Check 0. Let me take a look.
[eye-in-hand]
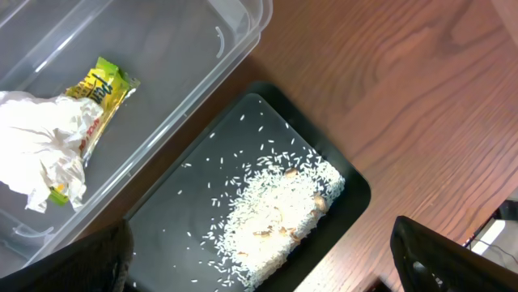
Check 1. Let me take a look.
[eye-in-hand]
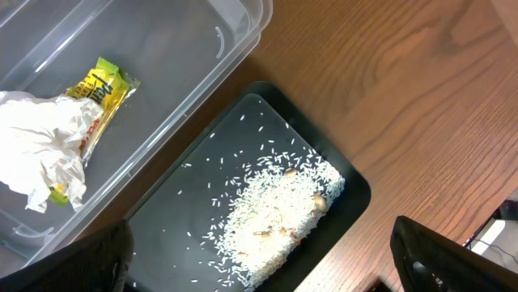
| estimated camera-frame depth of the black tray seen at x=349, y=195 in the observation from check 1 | 315 mm. |
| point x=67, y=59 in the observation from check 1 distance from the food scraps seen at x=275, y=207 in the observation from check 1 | 258 mm. |
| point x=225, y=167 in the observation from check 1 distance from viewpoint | 290 mm. |
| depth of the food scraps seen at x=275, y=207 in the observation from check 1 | 306 mm. |
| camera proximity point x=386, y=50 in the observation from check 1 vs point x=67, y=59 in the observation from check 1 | Point x=67, y=59 in the observation from check 1. |
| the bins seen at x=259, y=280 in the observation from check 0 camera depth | 315 mm. |
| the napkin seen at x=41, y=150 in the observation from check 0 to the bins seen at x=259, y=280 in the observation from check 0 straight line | 261 mm. |
